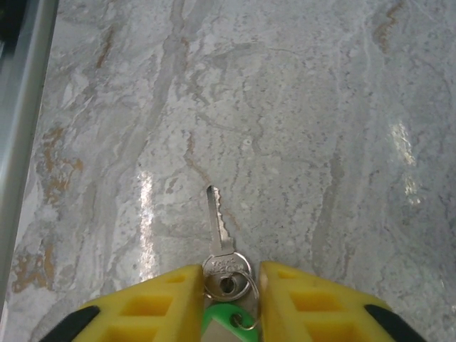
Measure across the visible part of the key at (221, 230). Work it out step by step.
Actual size ≈ 4.1 cm
Edges: (215, 188), (231, 301)
Size in the image = √((231 - 215)² + (301 - 188)²) = 114 px
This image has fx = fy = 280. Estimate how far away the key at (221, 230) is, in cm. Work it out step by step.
Distance = focal length × actual size / size in the image = 280 × 4.1 / 114 = 10.1 cm
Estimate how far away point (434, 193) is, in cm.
10.2
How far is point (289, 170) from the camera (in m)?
0.110
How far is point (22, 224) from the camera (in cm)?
11.3
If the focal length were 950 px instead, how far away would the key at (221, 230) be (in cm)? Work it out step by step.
Distance = focal length × actual size / size in the image = 950 × 4.1 / 114 = 34.2 cm
